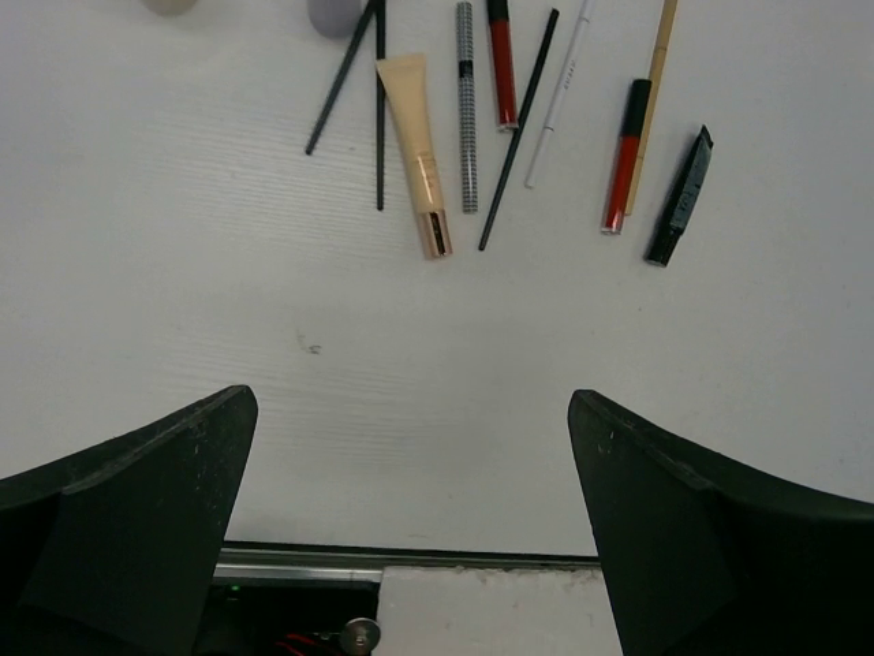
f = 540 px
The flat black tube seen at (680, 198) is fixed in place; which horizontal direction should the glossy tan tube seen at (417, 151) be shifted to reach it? Right
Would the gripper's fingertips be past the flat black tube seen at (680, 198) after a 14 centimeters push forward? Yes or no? No
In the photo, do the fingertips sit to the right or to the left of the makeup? Left
